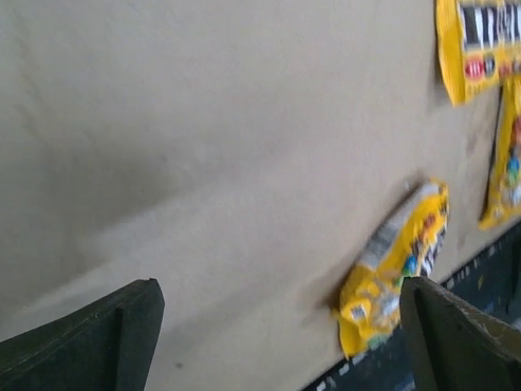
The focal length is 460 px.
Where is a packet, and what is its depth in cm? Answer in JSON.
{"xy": [403, 247], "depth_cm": 26.3}
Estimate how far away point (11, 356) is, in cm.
8.1
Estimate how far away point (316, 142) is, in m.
0.217
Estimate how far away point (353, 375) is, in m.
0.295
